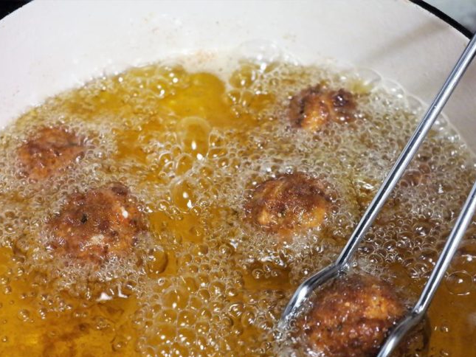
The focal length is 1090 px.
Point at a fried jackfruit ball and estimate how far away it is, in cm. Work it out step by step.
Position in the image: (353, 318)
Endpoints: (311, 347), (393, 289)
Size in pixels = √((393 − 311)² + (347 − 289)²) = 100 px
Real size ≈ 4.0 cm
Depth = focal length × real size ÷ size in pixels = 1090 × 4.0 ÷ 100 = 43.6 cm
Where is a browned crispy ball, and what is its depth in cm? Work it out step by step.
Position in the image: (97, 224)
Endpoints: (50, 243), (139, 209)
Size in pixels = √((139 − 50)² + (243 − 209)²) = 95 px
Real size ≈ 4.1 cm
Depth = focal length × real size ÷ size in pixels = 1090 × 4.1 ÷ 95 = 47.0 cm
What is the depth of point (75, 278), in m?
0.465
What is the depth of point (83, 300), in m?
0.461
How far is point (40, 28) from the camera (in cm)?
52.4
